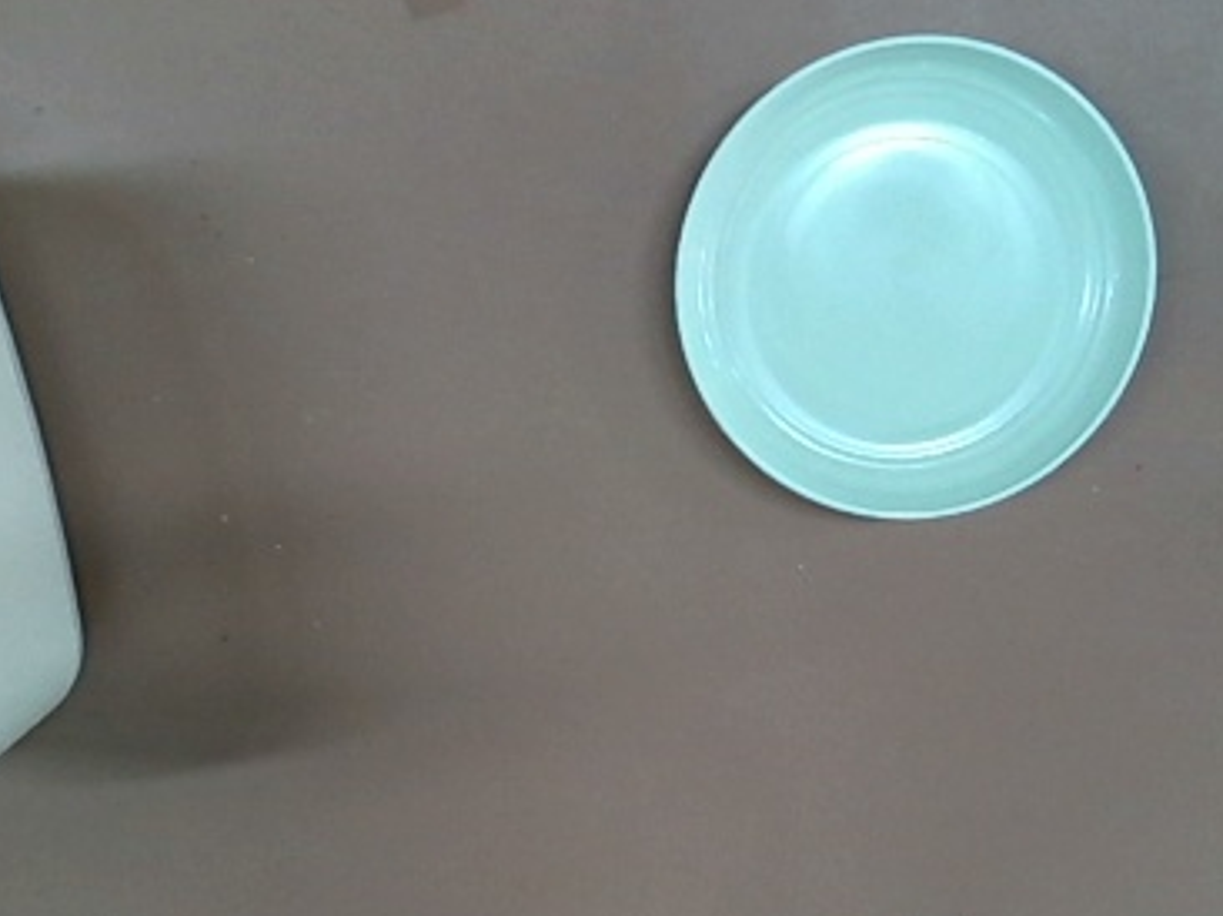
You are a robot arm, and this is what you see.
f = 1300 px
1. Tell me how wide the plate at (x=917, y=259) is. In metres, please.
0.199 metres, roughly.
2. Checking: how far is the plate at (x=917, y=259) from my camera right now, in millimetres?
549 millimetres or so.
